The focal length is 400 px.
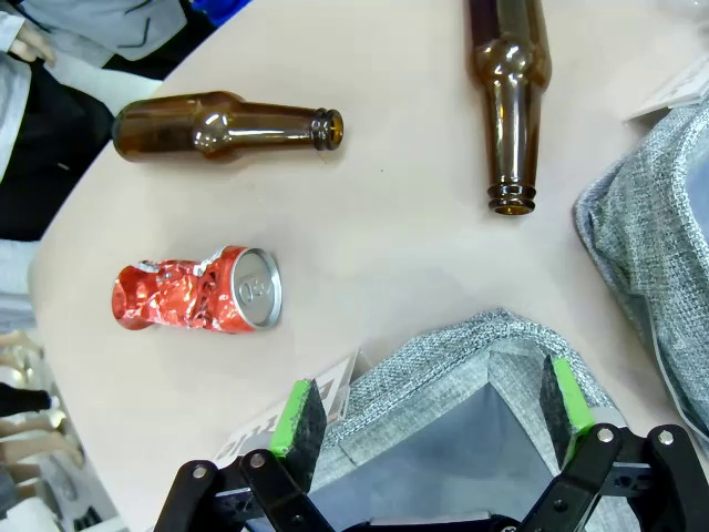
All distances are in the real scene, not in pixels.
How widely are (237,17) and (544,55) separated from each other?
27.3 centimetres

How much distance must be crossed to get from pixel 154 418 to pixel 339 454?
168 mm

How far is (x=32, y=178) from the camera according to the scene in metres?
0.39

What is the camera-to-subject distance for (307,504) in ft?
0.25

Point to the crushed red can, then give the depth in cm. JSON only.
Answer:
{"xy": [197, 289], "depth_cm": 24.2}

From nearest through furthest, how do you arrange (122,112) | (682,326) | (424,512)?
(682,326) → (424,512) → (122,112)

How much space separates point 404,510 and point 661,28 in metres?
0.40

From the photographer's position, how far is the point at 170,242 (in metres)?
0.30

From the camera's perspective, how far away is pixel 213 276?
0.786ft

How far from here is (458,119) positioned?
0.24m

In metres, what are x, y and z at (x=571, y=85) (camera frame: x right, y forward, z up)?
(0.145, 0.223, 0.125)

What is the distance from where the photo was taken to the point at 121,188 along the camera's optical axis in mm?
328

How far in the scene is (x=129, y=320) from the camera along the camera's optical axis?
25.4 centimetres

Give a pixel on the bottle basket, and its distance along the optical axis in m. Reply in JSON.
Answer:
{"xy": [442, 351], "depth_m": 0.174}

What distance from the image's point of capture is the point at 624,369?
0.20 m

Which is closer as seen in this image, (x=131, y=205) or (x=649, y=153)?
(x=649, y=153)

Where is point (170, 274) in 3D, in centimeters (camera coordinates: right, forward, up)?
(-12.6, 25.4, -0.2)

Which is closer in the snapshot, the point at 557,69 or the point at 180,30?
the point at 557,69

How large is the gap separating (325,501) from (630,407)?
0.21 meters
